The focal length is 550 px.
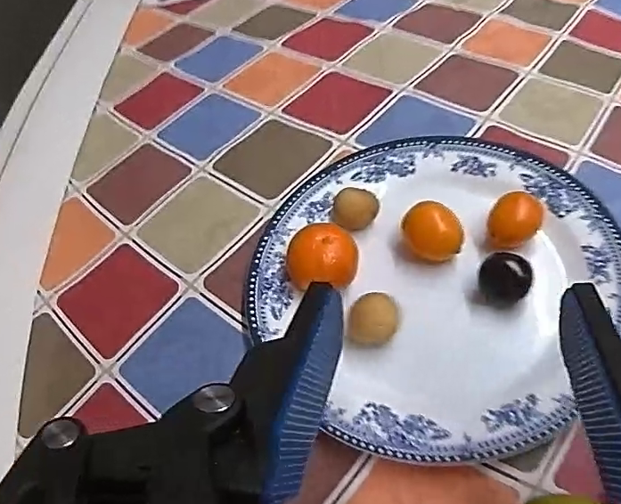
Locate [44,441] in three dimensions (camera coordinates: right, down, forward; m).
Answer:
(-0.047, 0.034, 0.084)

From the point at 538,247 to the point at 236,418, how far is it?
0.856 ft

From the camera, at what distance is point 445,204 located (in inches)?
13.20

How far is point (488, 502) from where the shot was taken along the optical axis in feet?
0.742

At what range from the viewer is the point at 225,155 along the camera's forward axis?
0.408 metres

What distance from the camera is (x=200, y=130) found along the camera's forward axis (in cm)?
43.2

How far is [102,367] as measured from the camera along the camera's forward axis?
0.309m

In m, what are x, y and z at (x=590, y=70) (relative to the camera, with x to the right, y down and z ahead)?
(0.235, -0.152, 0.402)

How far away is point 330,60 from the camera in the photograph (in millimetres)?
467

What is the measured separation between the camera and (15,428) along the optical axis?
290 millimetres

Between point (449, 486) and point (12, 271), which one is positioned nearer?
point (449, 486)

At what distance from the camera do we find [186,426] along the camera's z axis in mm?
85

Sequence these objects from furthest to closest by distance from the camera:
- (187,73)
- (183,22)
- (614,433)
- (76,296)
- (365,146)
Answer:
(183,22), (187,73), (365,146), (76,296), (614,433)

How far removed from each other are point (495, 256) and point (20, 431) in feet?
0.980

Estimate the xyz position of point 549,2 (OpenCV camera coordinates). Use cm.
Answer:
(24.1, -25.8, 48.4)

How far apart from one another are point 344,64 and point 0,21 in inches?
22.69

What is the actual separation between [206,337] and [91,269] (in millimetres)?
108

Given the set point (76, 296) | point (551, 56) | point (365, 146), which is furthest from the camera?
point (551, 56)

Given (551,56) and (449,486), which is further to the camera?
(551,56)

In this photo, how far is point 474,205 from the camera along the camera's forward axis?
32.9cm

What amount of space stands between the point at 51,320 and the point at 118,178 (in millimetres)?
128

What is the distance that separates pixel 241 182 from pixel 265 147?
37 millimetres

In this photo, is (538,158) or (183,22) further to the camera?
(183,22)
